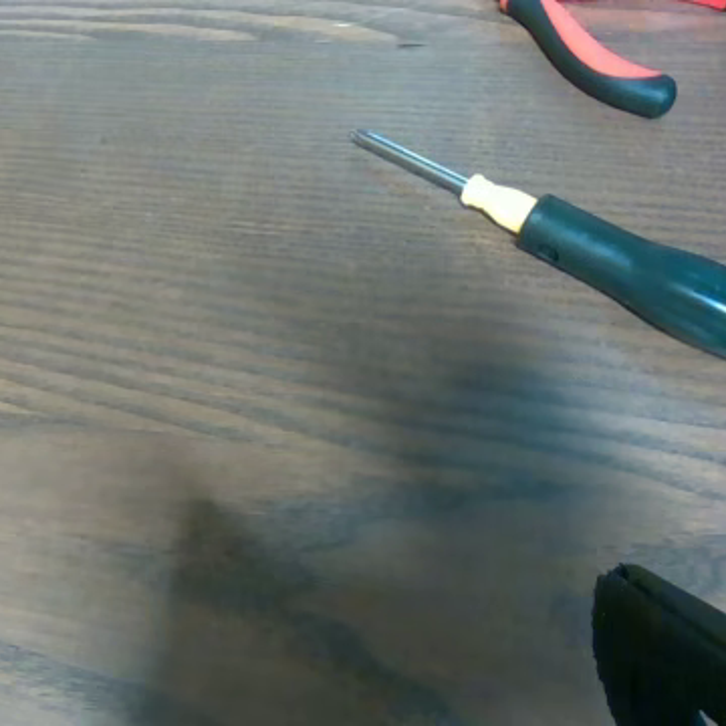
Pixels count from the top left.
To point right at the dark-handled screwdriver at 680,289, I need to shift 11.2 centimeters right and 1.2 centimeters up.
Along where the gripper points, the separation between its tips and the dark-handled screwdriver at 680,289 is 10.1 centimeters.
